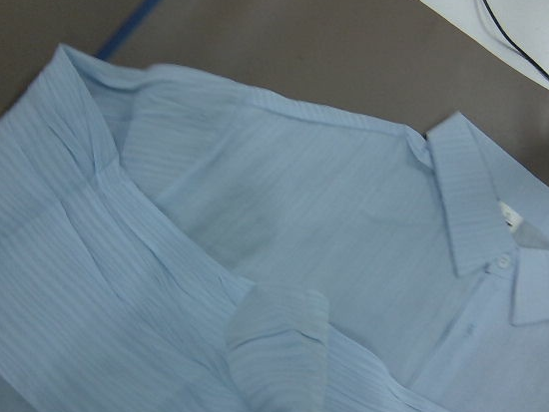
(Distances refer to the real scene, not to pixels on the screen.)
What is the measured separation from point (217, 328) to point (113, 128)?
0.156 meters

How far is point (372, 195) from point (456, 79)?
13.5 cm

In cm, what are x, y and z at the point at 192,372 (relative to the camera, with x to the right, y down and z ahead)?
(-5.2, 10.6, 29.2)

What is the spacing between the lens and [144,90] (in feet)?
1.096

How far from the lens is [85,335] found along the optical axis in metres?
0.279

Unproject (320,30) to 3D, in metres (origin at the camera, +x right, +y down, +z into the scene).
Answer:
(0.038, -0.143, 0.381)

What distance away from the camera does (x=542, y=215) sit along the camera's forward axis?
39.4 centimetres

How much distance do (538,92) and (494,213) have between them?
5.14 inches

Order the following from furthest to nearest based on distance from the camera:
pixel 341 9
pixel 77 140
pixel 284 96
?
pixel 341 9, pixel 284 96, pixel 77 140

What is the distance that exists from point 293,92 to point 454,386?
0.837ft

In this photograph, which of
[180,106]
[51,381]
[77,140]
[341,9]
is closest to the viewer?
[51,381]

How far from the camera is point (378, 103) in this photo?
380 mm

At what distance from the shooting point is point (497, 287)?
14.64 inches

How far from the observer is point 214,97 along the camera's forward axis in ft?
1.135

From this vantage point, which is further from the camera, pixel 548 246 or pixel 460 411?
pixel 548 246

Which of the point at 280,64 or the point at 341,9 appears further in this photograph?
the point at 341,9

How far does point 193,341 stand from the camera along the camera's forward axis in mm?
296

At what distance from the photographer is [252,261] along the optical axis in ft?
1.081

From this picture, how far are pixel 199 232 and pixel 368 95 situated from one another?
0.178 m

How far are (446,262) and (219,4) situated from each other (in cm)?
26.9

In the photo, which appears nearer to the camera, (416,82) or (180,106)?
(180,106)

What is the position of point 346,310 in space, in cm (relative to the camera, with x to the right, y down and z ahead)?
(5.3, 7.7, 33.9)

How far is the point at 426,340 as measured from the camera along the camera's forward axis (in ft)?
1.146
